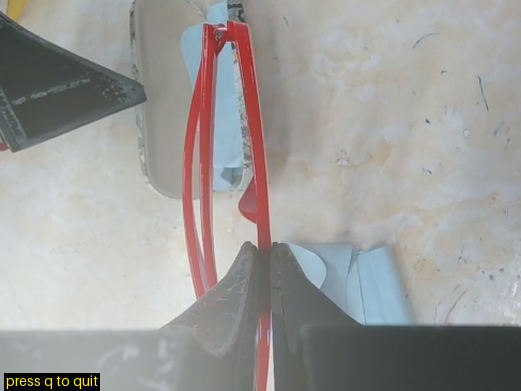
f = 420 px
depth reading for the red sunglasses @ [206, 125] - 12.8 cm
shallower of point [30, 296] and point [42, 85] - point [42, 85]
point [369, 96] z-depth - 29.3 cm
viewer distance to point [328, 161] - 30.0 cm
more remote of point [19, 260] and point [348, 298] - point [19, 260]
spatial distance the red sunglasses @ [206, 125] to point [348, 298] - 19.4 cm
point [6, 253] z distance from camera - 39.5 cm
